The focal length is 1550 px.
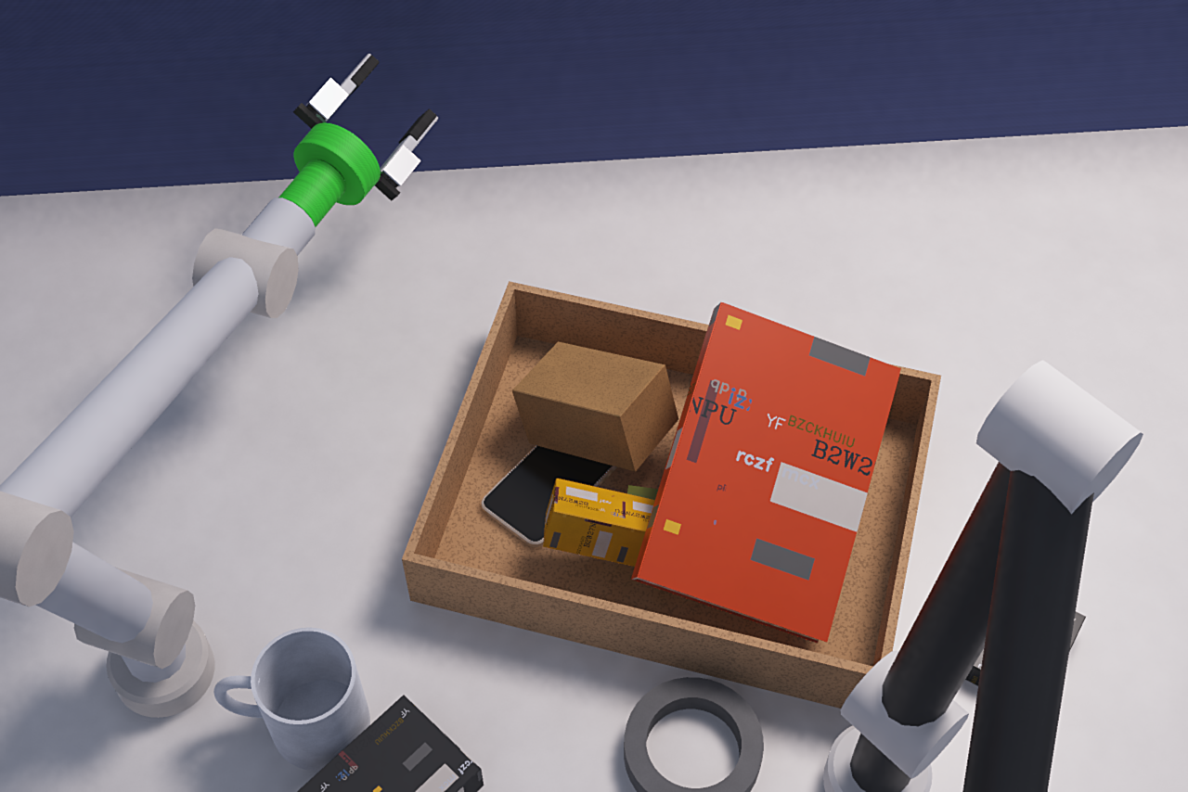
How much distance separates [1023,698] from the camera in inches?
34.50

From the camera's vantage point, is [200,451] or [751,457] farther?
[200,451]

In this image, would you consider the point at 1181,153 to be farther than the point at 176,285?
Yes

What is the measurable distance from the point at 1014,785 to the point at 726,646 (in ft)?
1.25

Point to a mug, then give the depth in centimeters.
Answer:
(303,692), 127.6 centimeters

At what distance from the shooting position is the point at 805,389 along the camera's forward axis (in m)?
1.30

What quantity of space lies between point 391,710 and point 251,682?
0.12 metres

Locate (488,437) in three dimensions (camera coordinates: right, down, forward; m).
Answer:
(-0.096, 0.038, 1.418)

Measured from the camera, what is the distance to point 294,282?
135.0cm

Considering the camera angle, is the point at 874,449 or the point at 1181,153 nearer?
the point at 874,449

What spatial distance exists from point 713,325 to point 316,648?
1.372 ft

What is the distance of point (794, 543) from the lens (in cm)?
127.0

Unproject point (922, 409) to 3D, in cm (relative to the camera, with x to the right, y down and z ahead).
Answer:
(29.8, 1.2, 140.7)

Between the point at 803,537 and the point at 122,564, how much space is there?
23.12 inches

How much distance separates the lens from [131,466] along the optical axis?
140.2 centimetres

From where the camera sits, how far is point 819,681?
1244 mm

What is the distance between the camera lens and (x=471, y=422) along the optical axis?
1.37m

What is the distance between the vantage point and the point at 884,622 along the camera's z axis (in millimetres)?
1266
